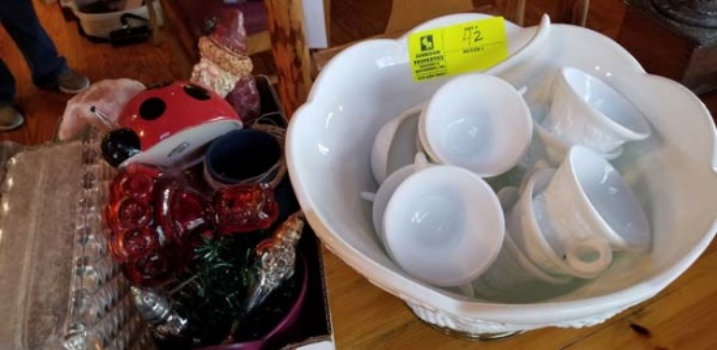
In camera coordinates, the milk glass punch cup at pixel [443, 225] has a depth of 65.6 centimeters.
The picture puts the yellow auction tag at a depth of 73.5 centimeters.
At its longest, the yellow auction tag measures roughly 7.9 centimeters.
The milk glass punch cup at pixel [443, 225] is roughly 8.3 centimeters across.
